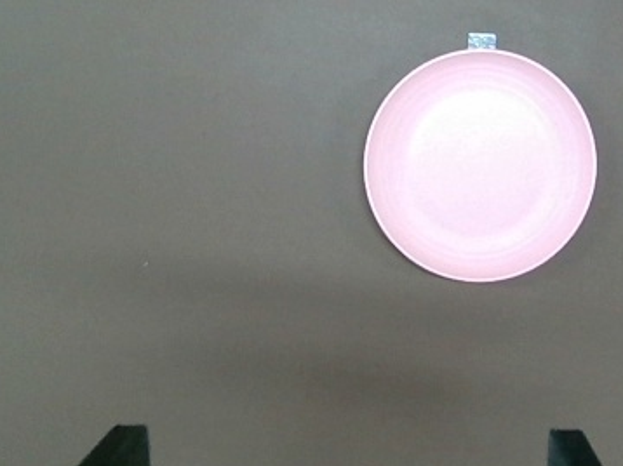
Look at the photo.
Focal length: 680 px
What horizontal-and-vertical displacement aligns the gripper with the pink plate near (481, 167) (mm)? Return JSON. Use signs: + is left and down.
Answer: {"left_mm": -86, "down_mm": -42}
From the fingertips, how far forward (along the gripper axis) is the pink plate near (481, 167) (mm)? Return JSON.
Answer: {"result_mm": 433}
